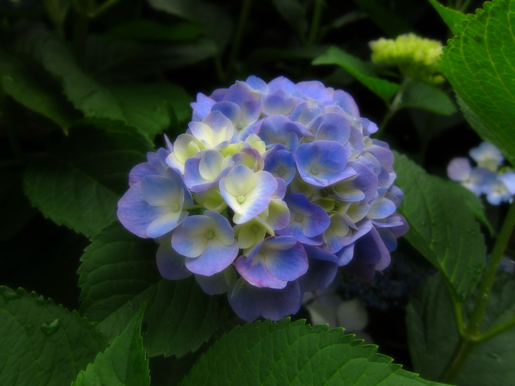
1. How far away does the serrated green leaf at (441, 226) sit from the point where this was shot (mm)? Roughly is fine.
Approximately 340 millimetres
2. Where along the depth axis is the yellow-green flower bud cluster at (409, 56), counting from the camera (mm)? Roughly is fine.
Approximately 395 millimetres
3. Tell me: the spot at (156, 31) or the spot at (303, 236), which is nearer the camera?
The spot at (303, 236)
